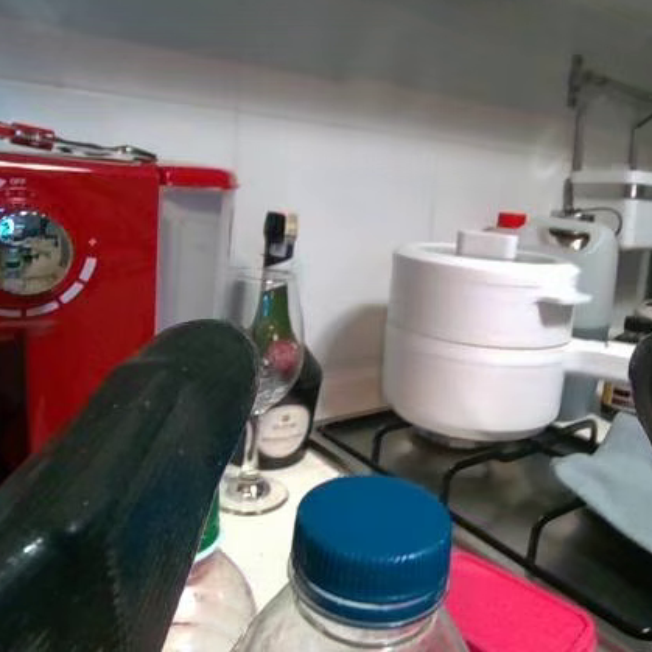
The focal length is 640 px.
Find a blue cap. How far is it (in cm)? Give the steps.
Location: (372, 534)
Endpoints: (293, 550), (450, 550)
Size in the image = 450 - 293 = 157 px
Actual size ~ 2.9 cm
Depth = focal length * actual size / size in the image = 640 * 2.9 / 157 = 11.8 cm
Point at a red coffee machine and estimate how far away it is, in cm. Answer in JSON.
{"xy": [33, 255], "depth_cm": 32.8}
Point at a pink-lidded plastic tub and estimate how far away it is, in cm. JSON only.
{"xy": [503, 613], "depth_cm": 34.3}
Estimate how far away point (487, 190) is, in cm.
87.9
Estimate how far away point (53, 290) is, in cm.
33.8
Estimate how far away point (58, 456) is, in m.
0.061
